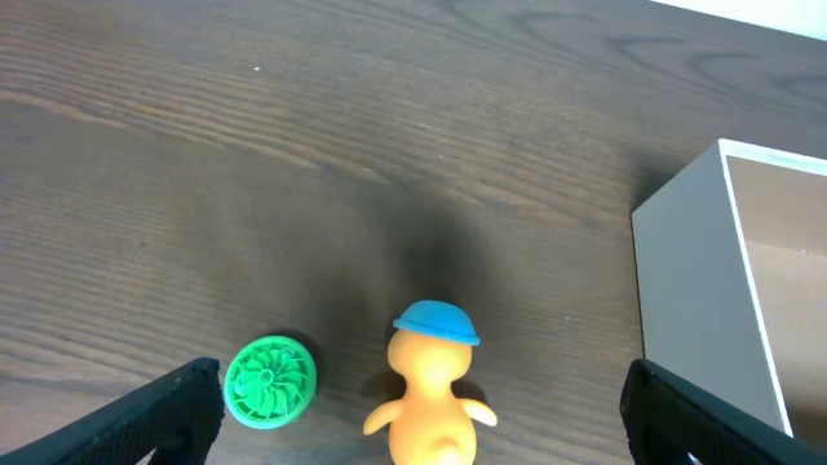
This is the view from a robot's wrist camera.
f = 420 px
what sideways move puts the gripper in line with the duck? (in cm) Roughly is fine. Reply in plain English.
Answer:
That's 1 centimetre right.
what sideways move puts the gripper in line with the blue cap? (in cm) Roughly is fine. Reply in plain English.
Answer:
That's 1 centimetre right.
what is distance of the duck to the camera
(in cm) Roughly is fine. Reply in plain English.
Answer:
I'd estimate 22 centimetres.
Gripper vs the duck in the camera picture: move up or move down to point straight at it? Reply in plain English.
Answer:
Shift down, then it points at the duck.
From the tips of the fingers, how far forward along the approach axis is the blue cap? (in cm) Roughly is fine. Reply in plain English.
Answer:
Close to 13 centimetres.
